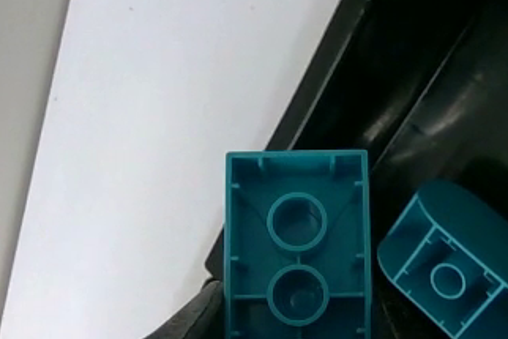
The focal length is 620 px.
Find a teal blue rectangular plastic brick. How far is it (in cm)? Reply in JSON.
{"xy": [298, 205], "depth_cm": 13.7}
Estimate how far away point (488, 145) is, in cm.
24.0
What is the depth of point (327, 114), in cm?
19.9
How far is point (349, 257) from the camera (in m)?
0.135
